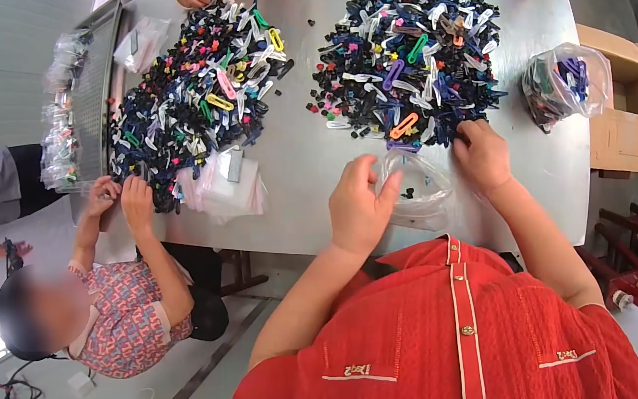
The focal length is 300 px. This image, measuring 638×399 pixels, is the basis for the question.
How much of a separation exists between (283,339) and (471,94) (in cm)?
48.2

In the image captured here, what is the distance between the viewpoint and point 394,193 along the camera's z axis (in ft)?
1.231

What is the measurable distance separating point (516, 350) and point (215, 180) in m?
0.558

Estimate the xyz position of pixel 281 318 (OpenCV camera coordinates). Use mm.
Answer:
(-54, 161, 379)

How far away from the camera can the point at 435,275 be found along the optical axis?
0.983 ft

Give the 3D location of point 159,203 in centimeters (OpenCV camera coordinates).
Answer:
(-38.0, 1.4, 62.9)

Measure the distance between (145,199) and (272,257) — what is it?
100.7cm

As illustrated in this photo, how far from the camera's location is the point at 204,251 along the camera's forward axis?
0.919 m

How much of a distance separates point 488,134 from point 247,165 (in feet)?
1.393

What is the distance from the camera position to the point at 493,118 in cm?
44.4

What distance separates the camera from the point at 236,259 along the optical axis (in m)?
1.265

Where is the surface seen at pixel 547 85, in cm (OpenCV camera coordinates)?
(32.7, -16.7, 31.0)

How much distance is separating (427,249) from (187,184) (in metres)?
0.495

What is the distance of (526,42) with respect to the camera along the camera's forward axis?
1.342 ft

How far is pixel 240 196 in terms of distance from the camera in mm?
556

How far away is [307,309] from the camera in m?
0.363

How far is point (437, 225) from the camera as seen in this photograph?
0.495 metres
